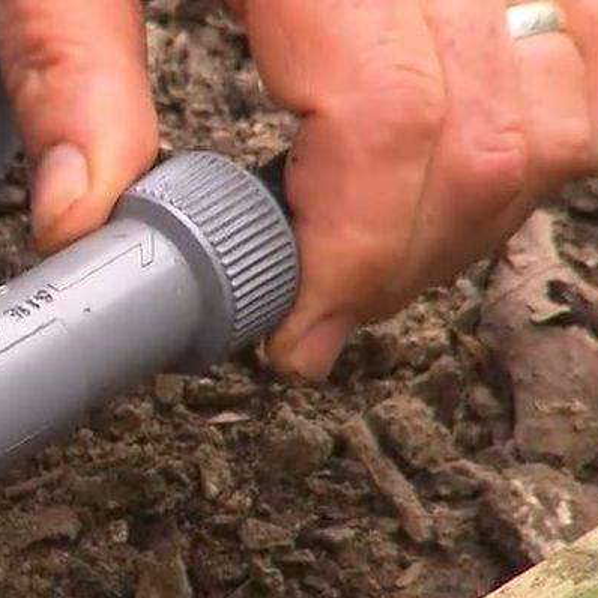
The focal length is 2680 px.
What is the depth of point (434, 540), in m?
0.609
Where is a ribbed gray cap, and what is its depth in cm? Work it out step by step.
Pixel: (233, 236)
Endpoints: (185, 152), (281, 317)
Size in pixels = sqrt((281 - 185)**2 + (317 - 152)**2) = 191 px
Real size ~ 3.6 cm
Distance = focal length * real size / size in pixels = 2680 * 3.6 / 191 = 50.5 cm
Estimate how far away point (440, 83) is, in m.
0.512
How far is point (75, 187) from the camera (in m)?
0.518
